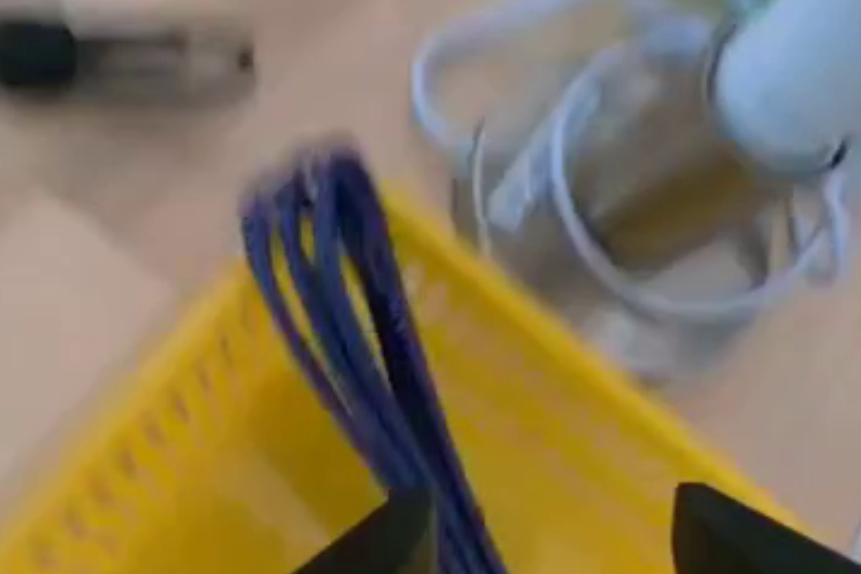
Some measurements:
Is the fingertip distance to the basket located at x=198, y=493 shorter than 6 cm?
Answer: no
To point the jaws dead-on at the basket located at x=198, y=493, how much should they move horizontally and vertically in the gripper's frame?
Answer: left: 8.0 cm, down: 3.1 cm
